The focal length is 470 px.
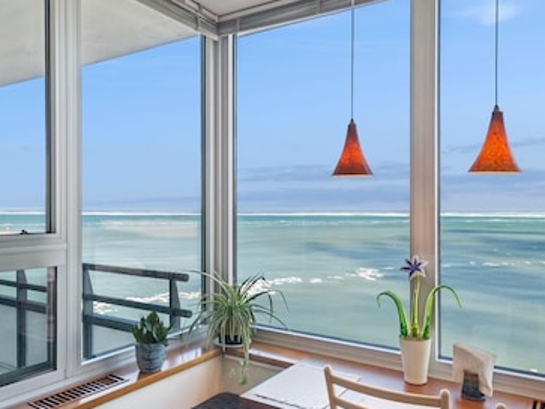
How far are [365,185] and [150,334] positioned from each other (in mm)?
1393

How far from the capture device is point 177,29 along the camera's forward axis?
113 inches

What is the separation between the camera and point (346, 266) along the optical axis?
2699mm

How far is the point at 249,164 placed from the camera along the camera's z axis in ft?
10.1

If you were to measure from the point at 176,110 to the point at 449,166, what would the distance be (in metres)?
1.60

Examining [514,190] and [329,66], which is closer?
[514,190]

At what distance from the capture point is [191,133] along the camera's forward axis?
2.99m

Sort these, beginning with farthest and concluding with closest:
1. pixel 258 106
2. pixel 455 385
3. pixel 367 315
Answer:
pixel 258 106 > pixel 367 315 > pixel 455 385

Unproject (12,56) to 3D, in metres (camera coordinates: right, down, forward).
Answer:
(-1.15, -0.65, 2.13)

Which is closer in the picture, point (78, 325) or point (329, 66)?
point (78, 325)

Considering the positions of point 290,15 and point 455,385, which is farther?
point 290,15

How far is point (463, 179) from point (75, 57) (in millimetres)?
1926

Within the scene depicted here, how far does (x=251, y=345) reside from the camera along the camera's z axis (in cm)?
278

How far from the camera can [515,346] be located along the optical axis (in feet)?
7.16

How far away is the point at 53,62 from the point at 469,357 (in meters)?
2.22

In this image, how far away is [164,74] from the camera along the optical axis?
9.34ft

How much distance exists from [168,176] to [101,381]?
1236mm

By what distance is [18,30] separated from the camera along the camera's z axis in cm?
212

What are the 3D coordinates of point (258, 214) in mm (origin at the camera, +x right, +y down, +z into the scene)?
(-88, 70, 3009)

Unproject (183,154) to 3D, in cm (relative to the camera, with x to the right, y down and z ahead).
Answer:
(-55, -30, 295)

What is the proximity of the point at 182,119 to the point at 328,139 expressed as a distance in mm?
901

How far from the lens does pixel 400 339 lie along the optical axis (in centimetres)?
218

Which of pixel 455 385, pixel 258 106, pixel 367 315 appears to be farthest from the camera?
pixel 258 106
